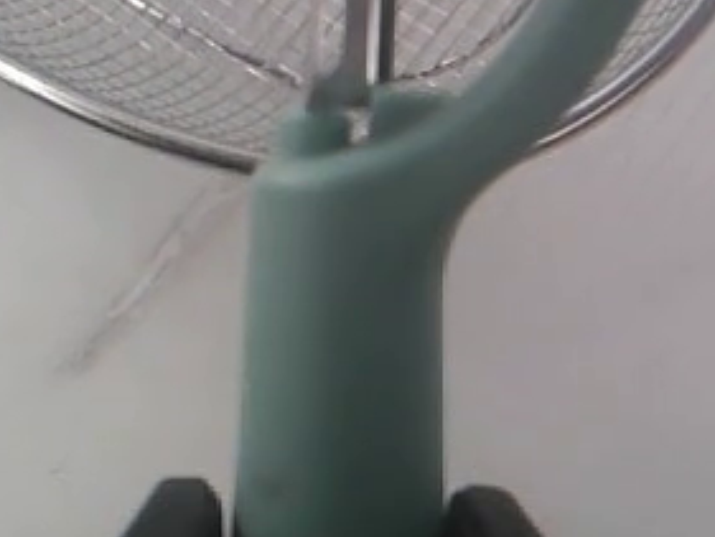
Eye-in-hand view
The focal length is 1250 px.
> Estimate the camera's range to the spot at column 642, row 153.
33.6 centimetres or so.
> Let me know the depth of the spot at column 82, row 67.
34.5 centimetres, roughly.
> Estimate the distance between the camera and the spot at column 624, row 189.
The spot at column 624, row 189 sits about 33.4 centimetres away.
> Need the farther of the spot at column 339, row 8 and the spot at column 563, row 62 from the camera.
That's the spot at column 339, row 8.
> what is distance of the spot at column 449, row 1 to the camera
Depth: 34.7 centimetres.
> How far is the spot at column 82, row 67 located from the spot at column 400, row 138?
It comes to 25.2 centimetres.
